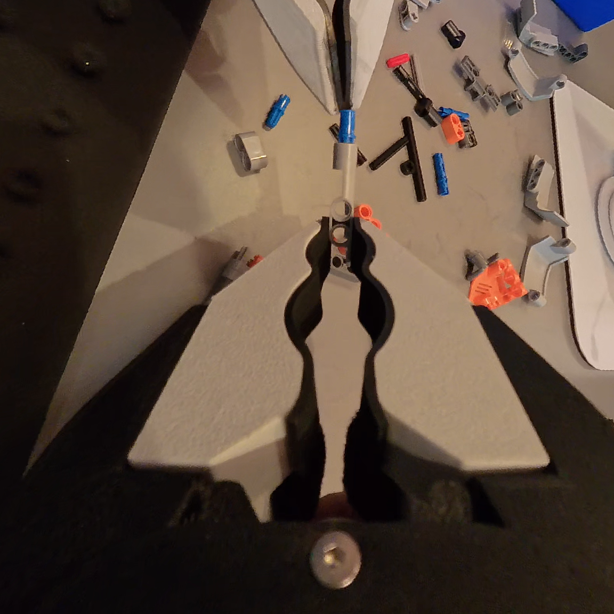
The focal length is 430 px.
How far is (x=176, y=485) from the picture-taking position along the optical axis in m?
0.07

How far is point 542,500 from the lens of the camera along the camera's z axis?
0.06 m

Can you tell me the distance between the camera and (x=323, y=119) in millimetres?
196

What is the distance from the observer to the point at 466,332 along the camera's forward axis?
0.280ft

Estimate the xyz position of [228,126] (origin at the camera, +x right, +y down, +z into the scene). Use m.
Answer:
(-0.031, -0.075, 0.172)

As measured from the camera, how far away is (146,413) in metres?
0.07

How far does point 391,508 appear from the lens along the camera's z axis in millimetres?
183

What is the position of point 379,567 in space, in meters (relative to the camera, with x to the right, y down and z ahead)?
(0.009, 0.029, 0.052)

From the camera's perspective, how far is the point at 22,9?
122 mm

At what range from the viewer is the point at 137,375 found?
0.267 feet

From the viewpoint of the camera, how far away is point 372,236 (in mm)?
117
